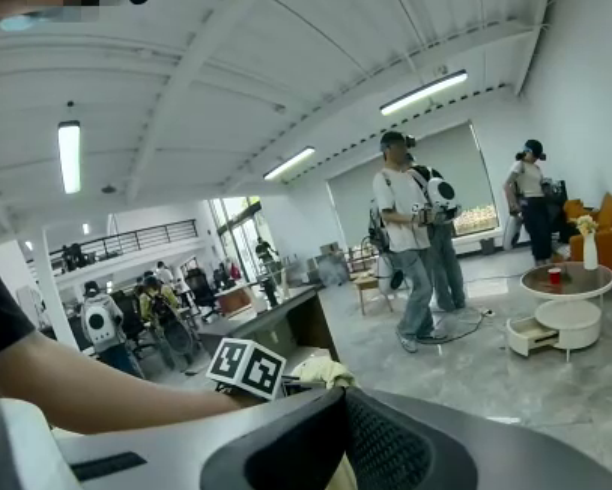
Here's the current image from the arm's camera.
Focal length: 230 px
the clothing at [318, 372] depth from viewpoint (meters):
0.37
the point at [313, 208] depth from viewpoint (meters):
5.46
the point at [402, 263] depth from viewpoint (meters):
1.56
the point at [358, 92] depth from viewpoint (meters):
2.60
the point at [528, 335] depth from viewpoint (meters):
0.92
